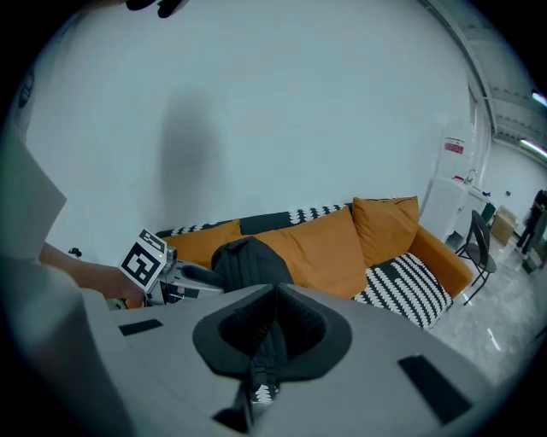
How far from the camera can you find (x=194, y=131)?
41.2 centimetres

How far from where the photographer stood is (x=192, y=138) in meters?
0.424

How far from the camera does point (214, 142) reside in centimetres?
45.1

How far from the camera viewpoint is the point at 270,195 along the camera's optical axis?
0.596 m

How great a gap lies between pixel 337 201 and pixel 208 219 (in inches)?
26.64

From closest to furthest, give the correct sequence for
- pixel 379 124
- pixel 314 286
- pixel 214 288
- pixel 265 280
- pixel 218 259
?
pixel 214 288 → pixel 265 280 → pixel 218 259 → pixel 314 286 → pixel 379 124

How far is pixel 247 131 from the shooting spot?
0.447m

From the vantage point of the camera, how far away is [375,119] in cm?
45.5

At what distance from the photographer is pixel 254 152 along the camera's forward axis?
1.617 feet

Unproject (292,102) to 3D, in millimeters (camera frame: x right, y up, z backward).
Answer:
(66, 462, -409)

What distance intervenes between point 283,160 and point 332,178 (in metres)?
0.258

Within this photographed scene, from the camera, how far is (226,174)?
0.521m

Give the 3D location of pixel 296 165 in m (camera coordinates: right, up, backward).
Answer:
(0.089, 0.239, -0.542)

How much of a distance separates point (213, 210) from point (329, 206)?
1.914ft

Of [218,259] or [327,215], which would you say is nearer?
[218,259]

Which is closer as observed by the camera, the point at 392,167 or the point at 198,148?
the point at 198,148

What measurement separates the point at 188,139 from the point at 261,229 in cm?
49.7
